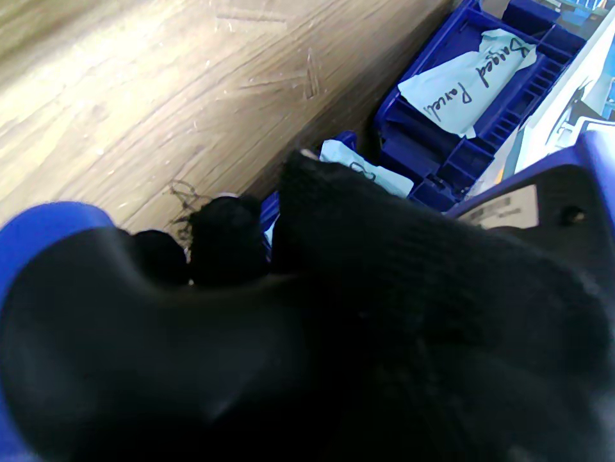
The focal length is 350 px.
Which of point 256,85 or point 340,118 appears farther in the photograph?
point 340,118

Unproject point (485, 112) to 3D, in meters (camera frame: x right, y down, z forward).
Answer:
(0.188, -0.126, 0.380)

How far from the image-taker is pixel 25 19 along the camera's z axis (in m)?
0.115

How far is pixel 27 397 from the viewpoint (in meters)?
0.055

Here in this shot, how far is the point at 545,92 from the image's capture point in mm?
391

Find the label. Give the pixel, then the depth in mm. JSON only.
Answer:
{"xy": [466, 79], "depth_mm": 395}

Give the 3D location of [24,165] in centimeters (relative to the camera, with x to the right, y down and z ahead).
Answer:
(-12.5, -2.9, 14.5)

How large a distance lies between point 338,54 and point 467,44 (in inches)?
8.19

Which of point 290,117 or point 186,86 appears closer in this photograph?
point 186,86

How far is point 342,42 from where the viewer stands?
0.910 ft

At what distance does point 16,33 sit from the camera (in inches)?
4.55

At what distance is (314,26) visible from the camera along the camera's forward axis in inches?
9.43

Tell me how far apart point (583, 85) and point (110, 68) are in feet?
3.156

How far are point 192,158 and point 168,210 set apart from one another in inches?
1.69

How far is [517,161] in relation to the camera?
694 millimetres

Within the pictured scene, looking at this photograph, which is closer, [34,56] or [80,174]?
[34,56]

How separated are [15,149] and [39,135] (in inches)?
0.43

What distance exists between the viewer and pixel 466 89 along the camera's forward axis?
0.393 metres

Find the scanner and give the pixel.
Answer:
(140, 347)
